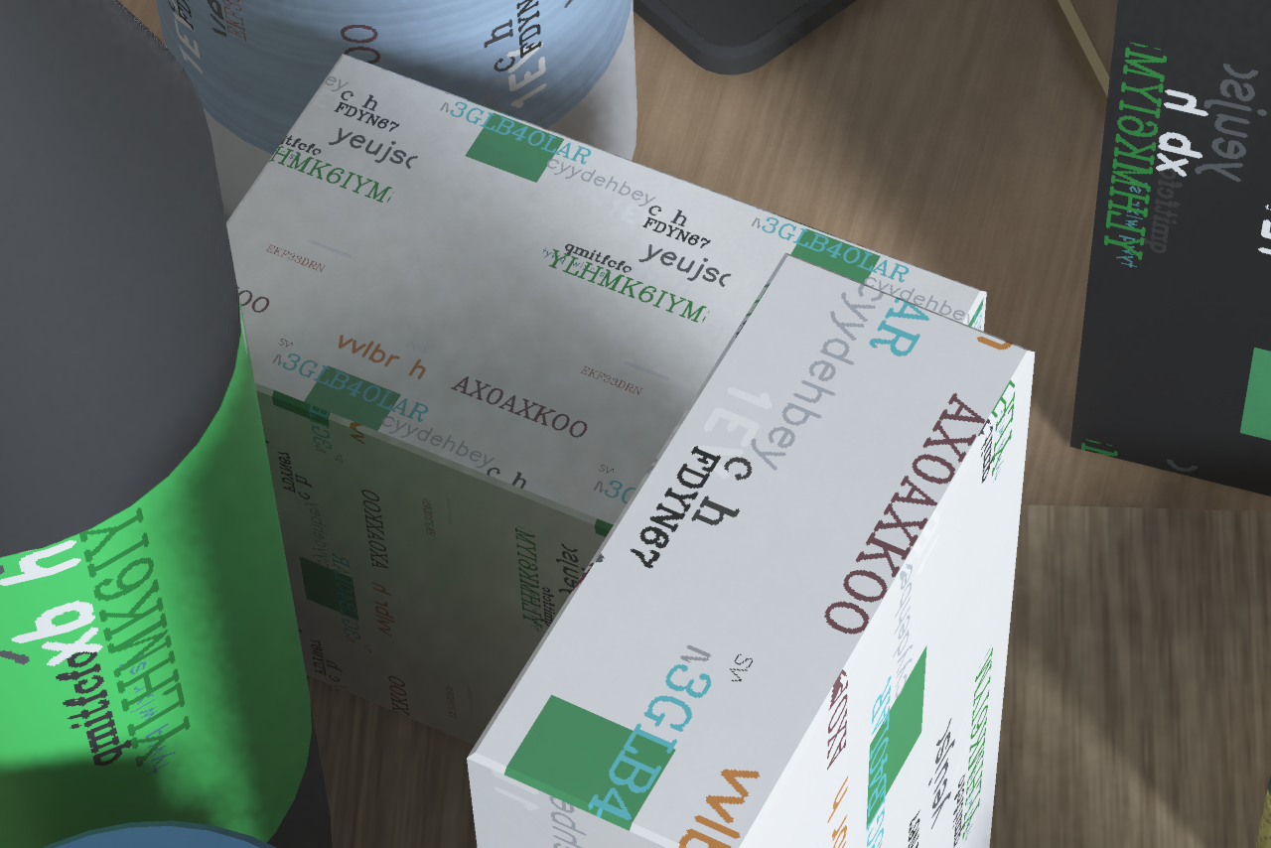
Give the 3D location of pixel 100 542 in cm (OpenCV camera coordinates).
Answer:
(-7.4, 1.6, 56.5)

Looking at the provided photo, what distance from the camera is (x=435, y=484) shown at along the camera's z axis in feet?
2.126

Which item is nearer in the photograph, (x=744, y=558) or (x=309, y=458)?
(x=744, y=558)

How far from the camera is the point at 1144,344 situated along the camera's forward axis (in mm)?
715

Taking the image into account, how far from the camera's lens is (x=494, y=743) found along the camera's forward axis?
50.4 cm

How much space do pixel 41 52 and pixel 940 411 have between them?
124 millimetres

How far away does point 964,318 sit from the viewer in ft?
2.149

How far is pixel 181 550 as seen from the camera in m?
0.581

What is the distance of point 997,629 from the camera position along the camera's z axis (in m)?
0.584

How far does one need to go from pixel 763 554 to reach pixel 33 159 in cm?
10.5

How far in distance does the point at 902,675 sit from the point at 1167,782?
7.09 inches

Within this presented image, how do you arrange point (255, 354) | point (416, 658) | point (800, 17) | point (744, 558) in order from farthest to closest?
point (800, 17) > point (416, 658) > point (255, 354) > point (744, 558)

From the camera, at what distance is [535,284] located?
66.1 cm

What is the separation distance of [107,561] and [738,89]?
0.261 m

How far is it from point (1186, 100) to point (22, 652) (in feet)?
0.692

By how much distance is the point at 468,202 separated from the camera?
671 mm

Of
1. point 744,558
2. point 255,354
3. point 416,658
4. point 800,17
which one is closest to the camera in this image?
point 744,558

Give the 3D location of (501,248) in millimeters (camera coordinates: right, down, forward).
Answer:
(-22, -29, 665)

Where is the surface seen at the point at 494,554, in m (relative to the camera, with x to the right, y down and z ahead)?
(-0.023, 0.021, 0.657)

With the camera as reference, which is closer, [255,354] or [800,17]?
[255,354]

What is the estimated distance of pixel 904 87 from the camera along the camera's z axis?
2.616 ft

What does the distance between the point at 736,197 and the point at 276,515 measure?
0.601 ft
